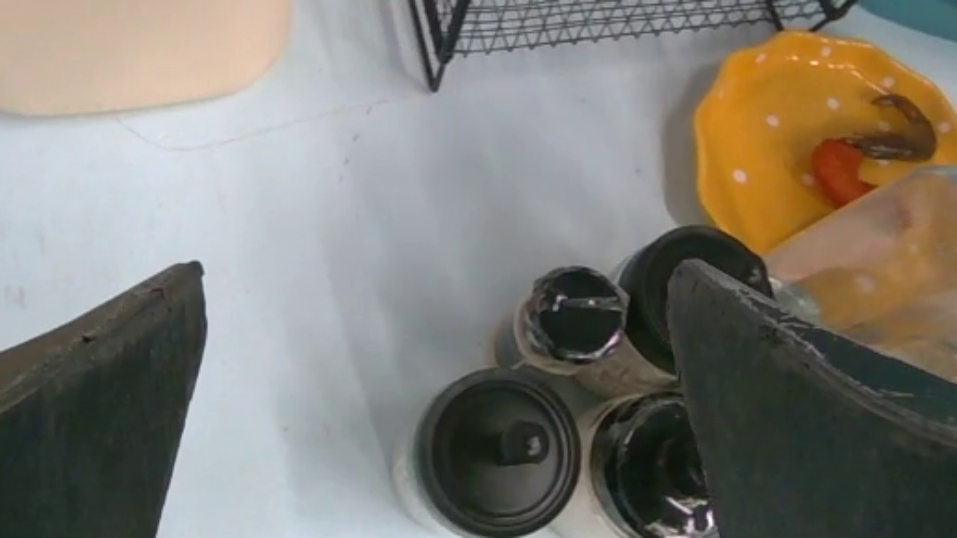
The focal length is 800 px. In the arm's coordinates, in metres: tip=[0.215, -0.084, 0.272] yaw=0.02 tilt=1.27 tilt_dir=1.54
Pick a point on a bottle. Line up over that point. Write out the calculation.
Bottle: at (931, 266)
Spot straight below the gripper: (365, 426)
Error right in the image ≈ 0.184 m
Error up in the image ≈ 0.035 m
Image right, in the arm's axes = (cos(yaw), sin(yaw)) = (cos(0.02), sin(0.02)) = (1.000, 0.020)
Image up, in the arm's axes = (-sin(yaw), cos(yaw)) = (-0.020, 1.000)
Move = error right × image right + error up × image up = 0.184 × (1.000, 0.020) + 0.035 × (-0.020, 1.000) = (0.183, 0.039) m
Target = tip + move = (0.215, -0.084) + (0.183, 0.039) = (0.398, -0.045) m
Length of the move = √(0.183² + 0.039²) = 0.187 m
Lined up before the move (within 0.02 m)? 0.187 ≥ 0.02, so no
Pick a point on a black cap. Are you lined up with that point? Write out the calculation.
Black cap: at (494, 436)
Spot straight below the gripper: (365, 426)
Error right in the image ≈ 0.043 m
Error up in the image ≈ -0.014 m
Image right, in the arm's axes = (cos(yaw), sin(yaw)) = (cos(0.02), sin(0.02)) = (1.000, 0.020)
Image up, in the arm's axes = (-sin(yaw), cos(yaw)) = (-0.020, 1.000)
Move = error right × image right + error up × image up = 0.043 × (1.000, 0.020) + (-0.014) × (-0.020, 1.000) = (0.043, -0.013) m
Target = tip + move = (0.215, -0.084) + (0.043, -0.013) = (0.258, -0.097) m
Length of the move = √(0.043² + (-0.013)²) = 0.045 m
Lined up (within 0.02 m)? 0.045 ≥ 0.02, so no
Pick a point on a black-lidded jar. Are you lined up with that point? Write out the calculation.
Black-lidded jar: at (637, 371)
Spot straight below the gripper: (365, 426)
Error right in the image ≈ 0.111 m
Error up in the image ≈ 0.015 m
Image right, in the arm's axes = (cos(yaw), sin(yaw)) = (cos(0.02), sin(0.02)) = (1.000, 0.020)
Image up, in the arm's axes = (-sin(yaw), cos(yaw)) = (-0.020, 1.000)
Move = error right × image right + error up × image up = 0.111 × (1.000, 0.020) + 0.015 × (-0.020, 1.000) = (0.111, 0.017) m
Target = tip + move = (0.215, -0.084) + (0.111, 0.017) = (0.326, -0.067) m
Length of the move = √(0.111² + 0.017²) = 0.112 m
Lined up (within 0.02 m)? 0.112 ≥ 0.02, so no
